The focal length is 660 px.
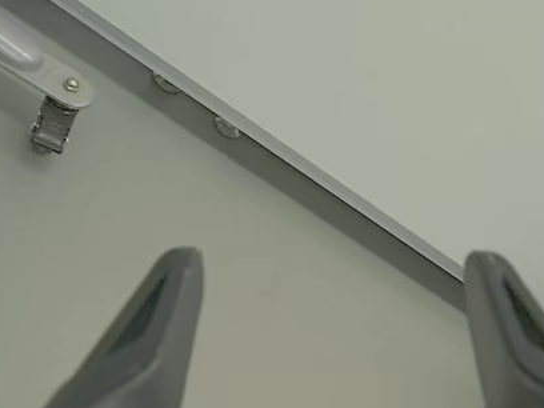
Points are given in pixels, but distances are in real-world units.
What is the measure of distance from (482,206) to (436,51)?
214 mm

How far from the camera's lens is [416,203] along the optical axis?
79.4cm

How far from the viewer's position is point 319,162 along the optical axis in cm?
78.3

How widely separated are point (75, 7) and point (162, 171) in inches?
7.72

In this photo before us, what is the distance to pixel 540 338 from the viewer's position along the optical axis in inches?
3.41

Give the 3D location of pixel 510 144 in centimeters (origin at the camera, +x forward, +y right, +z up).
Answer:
(71.4, 26.7, 6.6)

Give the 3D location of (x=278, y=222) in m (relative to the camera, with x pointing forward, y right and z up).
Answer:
(0.818, 0.010, -0.023)

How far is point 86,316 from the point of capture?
0.595 metres

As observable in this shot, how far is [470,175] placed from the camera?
75.2 cm

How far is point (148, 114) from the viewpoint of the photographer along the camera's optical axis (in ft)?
2.619

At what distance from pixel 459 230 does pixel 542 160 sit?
5.43 inches

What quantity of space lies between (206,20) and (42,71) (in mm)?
173

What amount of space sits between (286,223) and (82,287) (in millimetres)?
291

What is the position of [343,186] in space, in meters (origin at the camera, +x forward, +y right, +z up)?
(0.797, 0.089, 0.022)

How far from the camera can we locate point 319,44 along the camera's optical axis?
0.684m

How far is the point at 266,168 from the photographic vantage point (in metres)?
0.863

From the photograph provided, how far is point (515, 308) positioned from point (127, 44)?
0.696m

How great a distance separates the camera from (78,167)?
688mm
